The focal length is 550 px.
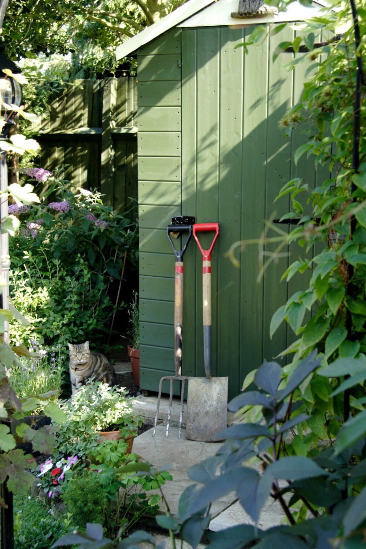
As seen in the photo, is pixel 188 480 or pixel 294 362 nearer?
pixel 294 362

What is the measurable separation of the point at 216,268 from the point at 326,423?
2.23 m

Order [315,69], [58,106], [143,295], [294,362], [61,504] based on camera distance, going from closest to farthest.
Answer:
[294,362]
[61,504]
[315,69]
[143,295]
[58,106]

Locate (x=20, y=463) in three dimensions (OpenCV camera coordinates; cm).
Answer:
(-46, 54, 155)

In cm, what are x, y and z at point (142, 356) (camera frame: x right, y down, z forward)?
(-28, 57, 380)

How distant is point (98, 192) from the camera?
5.82 m

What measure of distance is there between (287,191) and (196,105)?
2.14m

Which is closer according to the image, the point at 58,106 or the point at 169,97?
the point at 169,97

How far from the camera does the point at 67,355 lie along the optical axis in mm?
4016

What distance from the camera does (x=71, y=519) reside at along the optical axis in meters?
2.11

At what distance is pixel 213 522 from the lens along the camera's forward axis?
2256mm

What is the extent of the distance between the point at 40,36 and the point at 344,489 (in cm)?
543

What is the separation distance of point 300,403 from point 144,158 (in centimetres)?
240

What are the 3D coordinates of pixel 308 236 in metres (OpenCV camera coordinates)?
(0.19, -0.06, 0.83)

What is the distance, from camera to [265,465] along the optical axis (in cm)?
72

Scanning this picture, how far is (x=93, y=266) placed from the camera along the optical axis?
4.66m

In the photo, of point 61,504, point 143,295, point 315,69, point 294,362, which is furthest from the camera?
point 143,295

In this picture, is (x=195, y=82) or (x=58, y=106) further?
(x=58, y=106)

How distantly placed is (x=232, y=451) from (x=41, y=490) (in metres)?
2.05

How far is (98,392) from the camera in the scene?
8.89 ft

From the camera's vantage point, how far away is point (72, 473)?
2312 mm

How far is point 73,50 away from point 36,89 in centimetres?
100

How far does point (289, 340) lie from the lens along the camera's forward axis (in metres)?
3.29
